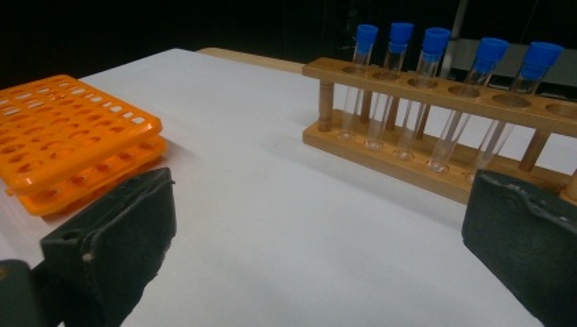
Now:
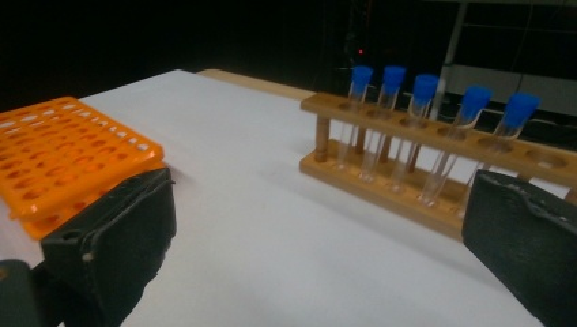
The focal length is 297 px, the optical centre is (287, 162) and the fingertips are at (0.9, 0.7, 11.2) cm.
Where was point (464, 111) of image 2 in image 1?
[478, 64]
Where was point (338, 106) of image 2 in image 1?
[341, 70]
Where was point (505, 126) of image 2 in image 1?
[522, 78]
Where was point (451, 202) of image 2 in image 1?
[462, 167]
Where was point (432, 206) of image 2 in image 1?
[442, 171]
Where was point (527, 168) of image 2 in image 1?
[545, 123]
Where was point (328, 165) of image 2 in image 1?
[333, 134]
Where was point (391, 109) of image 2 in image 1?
[398, 71]
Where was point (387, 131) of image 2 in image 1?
[394, 93]
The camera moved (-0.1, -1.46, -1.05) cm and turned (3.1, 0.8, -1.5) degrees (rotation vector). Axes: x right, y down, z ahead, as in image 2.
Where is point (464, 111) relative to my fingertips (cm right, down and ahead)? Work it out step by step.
Same point in image 1: (478, 64)
Lens distortion: small
With the camera's turn undone = (478, 64) rotated by (-3.1, -0.8, 1.5) degrees = (472, 87)
Disparity in y = 87 - 111 = -24 px
Pixels from centre = 87 - 162 = -75 px
Depth = (focal length * move down - pixels from centre * move ahead) / disparity = (297 * (-1.46) - (-75) * (-1.05)) / (-24) = (-433.62 - 78.75) / (-24) = -512.37 / (-24) = 21.3 cm
Right of the camera: about 12.8 cm
Down from the camera: about -3.8 cm
Offset = (right, down, depth) - fingertips = (12.8, -3.8, 21.3) - (0.9, 0.7, 11.2) = (11.9, -4.5, 10.1) cm
Between the fingers? no
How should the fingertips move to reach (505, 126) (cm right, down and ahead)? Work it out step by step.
Same point in image 1: (522, 78)
Lens distortion: small
With the camera's turn undone = (522, 78) rotated by (-3.1, -0.8, 1.5) degrees = (514, 102)
Disparity in y = 102 - 126 = -24 px
Pixels from centre = 102 - 162 = -60 px
Depth = (focal length * move down - pixels from centre * move ahead) / disparity = (297 * (-1.46) - (-60) * (-1.05)) / (-24) = (-433.62 - 63) / (-24) = -496.62 / (-24) = 20.7 cm
Right of the camera = (x - centre x) * depth / focal length = (505 - 287) * 20.7 / 297 = 15.2 cm
Down from the camera = (y - centre y) * depth / focal length = (126 - 162) * 20.7 / 297 = -2.5 cm
Offset = (right, down, depth) - fingertips = (15.2, -2.5, 20.7) - (0.9, 0.7, 11.2) = (14.3, -3.2, 9.5) cm
Between the fingers? no
